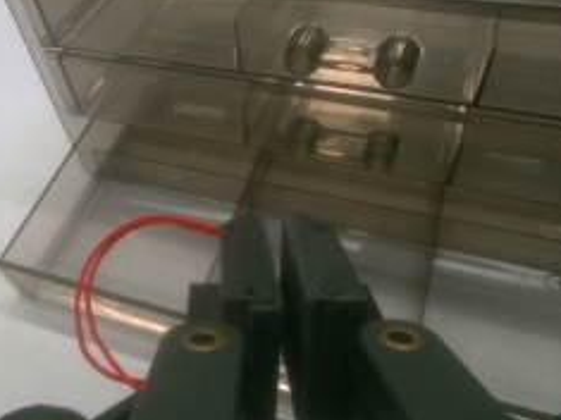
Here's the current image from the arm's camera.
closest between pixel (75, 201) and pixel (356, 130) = pixel (356, 130)
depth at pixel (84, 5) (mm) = 167
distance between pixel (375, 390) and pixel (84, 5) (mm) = 157
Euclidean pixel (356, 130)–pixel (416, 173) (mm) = 26
